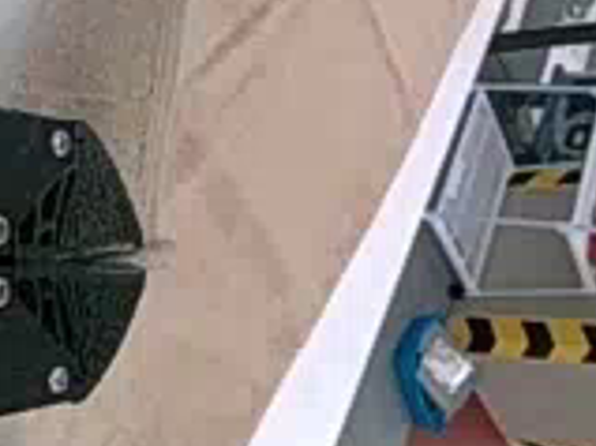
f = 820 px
the surface at (200, 346) or the surface at (571, 226) in front - the surface at (200, 346)
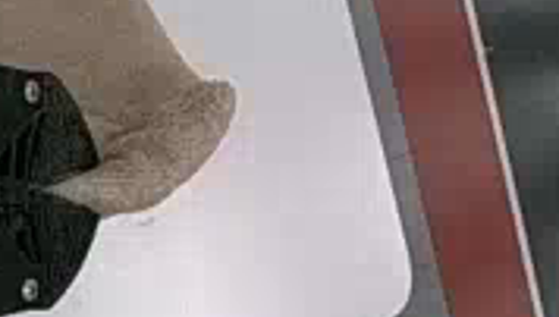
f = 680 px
the surface at (438, 309) or the surface at (365, 158) in front - the surface at (365, 158)
